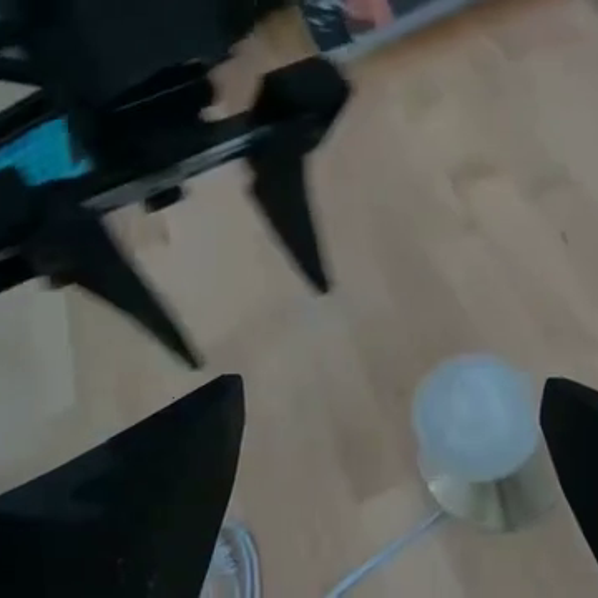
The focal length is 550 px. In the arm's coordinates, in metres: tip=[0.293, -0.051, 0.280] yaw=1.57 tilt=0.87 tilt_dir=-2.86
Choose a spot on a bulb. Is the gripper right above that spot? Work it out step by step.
Bulb: at (477, 414)
Going straight down, the gripper lands at: (494, 517)
Offset right in the image ≈ 0.006 m, after correcting for the viewing angle (in raw pixels, the point is left of the landing spot)
Offset up in the image ≈ 0.033 m
Image right, in the arm's axes = (cos(yaw), sin(yaw)) = (cos(1.57), sin(1.57)) = (0.001, 1.000)
Image up, in the arm's axes = (-sin(yaw), cos(yaw)) = (-1.000, 0.001)
Move = offset right · image right + offset up · image up = 0.006 · (0.001, 1.000) + 0.033 · (-1.000, 0.001) = (-0.033, 0.006) m
Target = tip + move = (0.293, -0.051) + (-0.033, 0.006) = (0.260, -0.045) m
Length of the move = √((-0.033)² + 0.006²) = 0.034 m
Lined up (within 0.02 m)? 0.034 ≥ 0.02, so no
